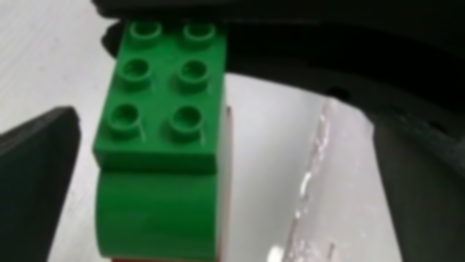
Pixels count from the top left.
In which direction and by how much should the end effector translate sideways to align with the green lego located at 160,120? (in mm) 15 millimeters left
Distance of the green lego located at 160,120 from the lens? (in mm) 124 millimeters
